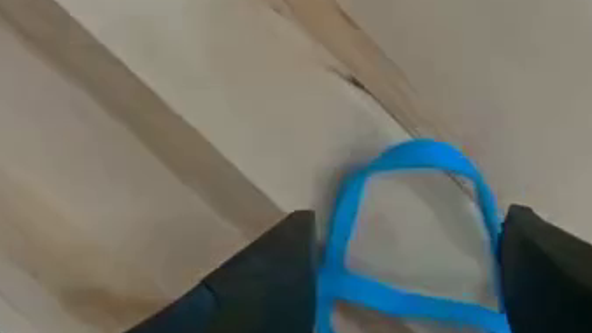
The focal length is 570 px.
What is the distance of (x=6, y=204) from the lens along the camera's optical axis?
0.481 feet

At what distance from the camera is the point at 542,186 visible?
0.398 ft

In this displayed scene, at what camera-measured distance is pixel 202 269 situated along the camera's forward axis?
14.9 centimetres

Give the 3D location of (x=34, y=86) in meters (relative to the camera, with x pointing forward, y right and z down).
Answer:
(0.128, -0.056, -0.017)

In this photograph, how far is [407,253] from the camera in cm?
13.6

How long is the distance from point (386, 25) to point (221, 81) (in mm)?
36

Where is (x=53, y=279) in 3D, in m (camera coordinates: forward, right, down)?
(0.158, -0.063, 0.029)

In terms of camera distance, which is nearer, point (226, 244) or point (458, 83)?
point (458, 83)

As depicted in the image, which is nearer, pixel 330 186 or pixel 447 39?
pixel 447 39

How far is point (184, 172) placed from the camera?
0.439 ft

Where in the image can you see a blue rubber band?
(407, 240)

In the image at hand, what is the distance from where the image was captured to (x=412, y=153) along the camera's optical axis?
12.1cm

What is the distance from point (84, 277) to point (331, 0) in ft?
0.324

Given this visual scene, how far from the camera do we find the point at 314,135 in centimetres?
12.3

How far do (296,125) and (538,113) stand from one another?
0.051 m

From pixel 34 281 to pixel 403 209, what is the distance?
100 millimetres

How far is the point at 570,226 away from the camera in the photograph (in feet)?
0.412
